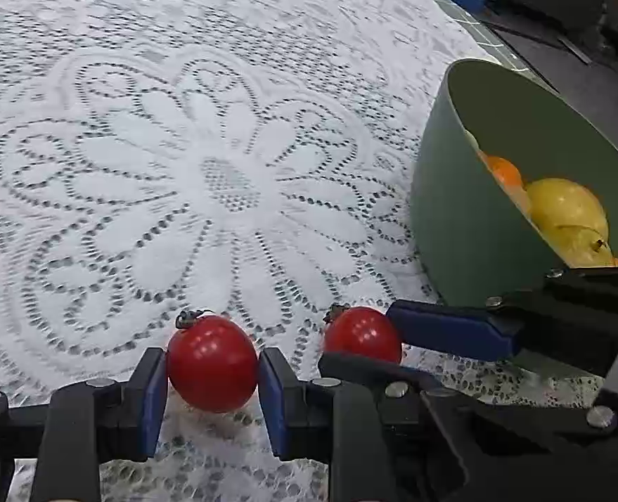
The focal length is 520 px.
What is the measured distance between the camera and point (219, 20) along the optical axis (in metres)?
0.367

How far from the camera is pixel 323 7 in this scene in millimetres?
464

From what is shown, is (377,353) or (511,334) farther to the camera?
(377,353)

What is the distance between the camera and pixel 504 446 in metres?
0.086

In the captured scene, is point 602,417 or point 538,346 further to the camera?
point 538,346

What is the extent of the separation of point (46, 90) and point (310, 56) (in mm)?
207

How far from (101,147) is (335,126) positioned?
15.3 centimetres

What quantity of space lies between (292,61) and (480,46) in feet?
1.138

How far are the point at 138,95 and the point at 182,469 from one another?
202 mm

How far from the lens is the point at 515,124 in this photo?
1.099 feet

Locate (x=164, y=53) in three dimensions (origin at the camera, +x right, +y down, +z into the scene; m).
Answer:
(-0.089, -0.126, 0.308)

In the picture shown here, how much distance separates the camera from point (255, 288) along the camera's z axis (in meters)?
0.225

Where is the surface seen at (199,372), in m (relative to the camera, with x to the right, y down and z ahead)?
(-0.030, 0.035, 0.144)

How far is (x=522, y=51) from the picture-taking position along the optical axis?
2310mm

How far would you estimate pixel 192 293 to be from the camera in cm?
21.0

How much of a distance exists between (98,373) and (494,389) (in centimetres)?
18.6

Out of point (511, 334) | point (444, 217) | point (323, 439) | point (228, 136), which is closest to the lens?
point (323, 439)

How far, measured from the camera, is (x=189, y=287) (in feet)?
0.694

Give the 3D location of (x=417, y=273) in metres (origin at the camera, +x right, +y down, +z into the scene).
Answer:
(0.058, 0.012, 0.276)

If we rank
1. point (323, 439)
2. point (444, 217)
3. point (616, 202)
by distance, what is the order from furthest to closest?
point (616, 202) → point (444, 217) → point (323, 439)

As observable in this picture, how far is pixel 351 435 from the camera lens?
0.086 metres

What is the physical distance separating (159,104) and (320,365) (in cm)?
17.1
